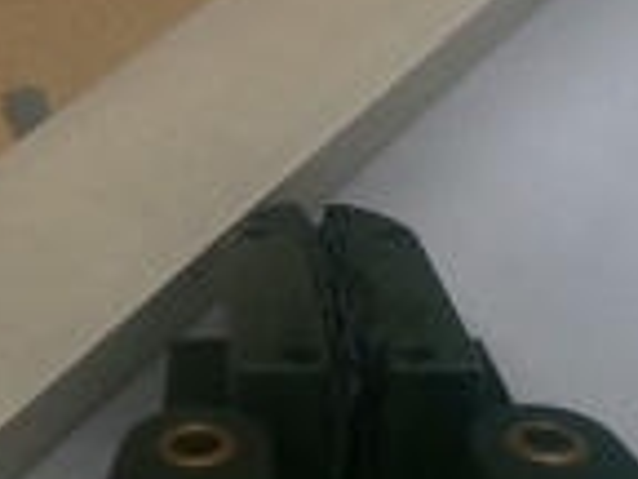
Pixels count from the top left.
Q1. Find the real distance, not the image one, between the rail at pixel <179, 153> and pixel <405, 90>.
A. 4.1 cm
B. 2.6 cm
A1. B.

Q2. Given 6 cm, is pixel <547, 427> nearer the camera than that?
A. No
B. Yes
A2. A.

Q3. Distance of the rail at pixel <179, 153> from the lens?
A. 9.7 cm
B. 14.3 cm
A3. A.

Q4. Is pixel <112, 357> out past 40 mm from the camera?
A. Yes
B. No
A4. A.

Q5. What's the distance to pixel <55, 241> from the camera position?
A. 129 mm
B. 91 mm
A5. B.

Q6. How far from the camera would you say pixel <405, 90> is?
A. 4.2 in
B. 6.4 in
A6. A.

